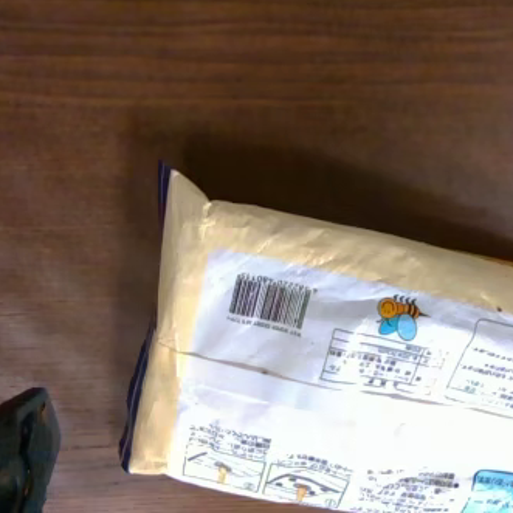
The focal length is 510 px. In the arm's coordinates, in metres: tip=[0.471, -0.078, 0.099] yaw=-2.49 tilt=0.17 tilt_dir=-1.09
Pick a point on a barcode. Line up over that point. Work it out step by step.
Barcode: at (267, 298)
Going straight down, the gripper lands at: (300, 277)
Error right in the picture ≈ -0.010 m
Error up in the picture ≈ -0.007 m
Picture right, in the arm's axes = (cos(yaw), sin(yaw)) = (cos(-2.49), sin(-2.49)) = (-0.795, -0.606)
Picture up, in the arm's axes = (-sin(yaw), cos(yaw)) = (0.606, -0.795)
Move = error right * picture right + error up * picture up = -0.010 * (-0.795, -0.606) + (-0.007) * (0.606, -0.795) = (0.004, 0.012) m
Target = tip + move = (0.471, -0.078) + (0.004, 0.012) = (0.475, -0.066) m
Distance to move = sqrt(0.004^2 + 0.012^2) = 0.013 m
Lined up before moving (within 0.02 m)? 0.013 < 0.02, so yes
